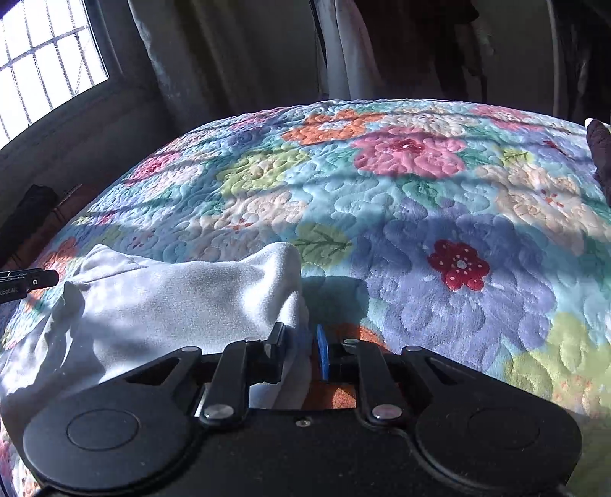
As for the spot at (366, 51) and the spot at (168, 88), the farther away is the spot at (168, 88).
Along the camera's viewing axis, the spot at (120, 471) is 3 centimetres out.
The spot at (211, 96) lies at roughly 92 centimetres from the camera.
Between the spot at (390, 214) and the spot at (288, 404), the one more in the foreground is the spot at (288, 404).
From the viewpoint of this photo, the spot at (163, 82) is 83 centimetres away.
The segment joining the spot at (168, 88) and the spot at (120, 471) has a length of 119 centimetres.
